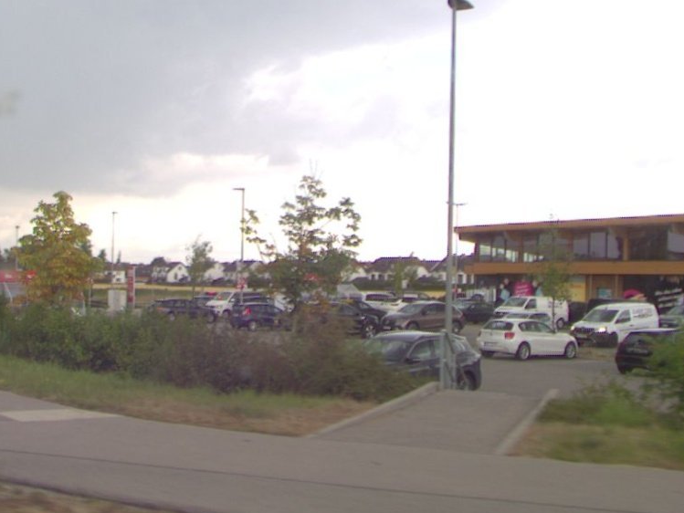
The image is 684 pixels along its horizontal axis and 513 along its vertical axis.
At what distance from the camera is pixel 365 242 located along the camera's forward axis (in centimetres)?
1791

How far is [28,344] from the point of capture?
22.6 metres

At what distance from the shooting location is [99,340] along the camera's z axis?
60.1ft

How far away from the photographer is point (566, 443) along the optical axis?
8.57m

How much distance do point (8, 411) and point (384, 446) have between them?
4.42m

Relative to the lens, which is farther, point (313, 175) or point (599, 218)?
point (599, 218)

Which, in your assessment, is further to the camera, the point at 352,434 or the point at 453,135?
the point at 453,135

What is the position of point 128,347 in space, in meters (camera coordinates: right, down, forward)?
(-4.90, 2.00, 20.07)

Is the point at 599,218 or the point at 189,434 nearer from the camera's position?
the point at 189,434

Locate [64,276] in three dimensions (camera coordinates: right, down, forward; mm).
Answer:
(-8712, 567, 27259)

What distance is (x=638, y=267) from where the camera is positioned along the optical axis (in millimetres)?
72204

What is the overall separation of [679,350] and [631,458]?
19.9 ft

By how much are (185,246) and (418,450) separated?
53203mm

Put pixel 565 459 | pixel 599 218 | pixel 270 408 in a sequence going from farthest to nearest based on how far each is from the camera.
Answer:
1. pixel 599 218
2. pixel 270 408
3. pixel 565 459

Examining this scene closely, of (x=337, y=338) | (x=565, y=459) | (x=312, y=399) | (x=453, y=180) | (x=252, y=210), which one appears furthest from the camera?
(x=453, y=180)

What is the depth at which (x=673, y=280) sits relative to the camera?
71441mm

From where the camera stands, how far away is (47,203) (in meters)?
27.4

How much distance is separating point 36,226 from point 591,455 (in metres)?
23.1

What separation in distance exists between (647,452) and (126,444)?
460 cm

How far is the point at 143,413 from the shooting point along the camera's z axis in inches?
387

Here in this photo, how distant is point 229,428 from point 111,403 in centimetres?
205

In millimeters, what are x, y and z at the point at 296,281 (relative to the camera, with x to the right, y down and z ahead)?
(-872, 457, 16728)

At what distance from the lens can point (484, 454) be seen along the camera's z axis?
8.15 meters
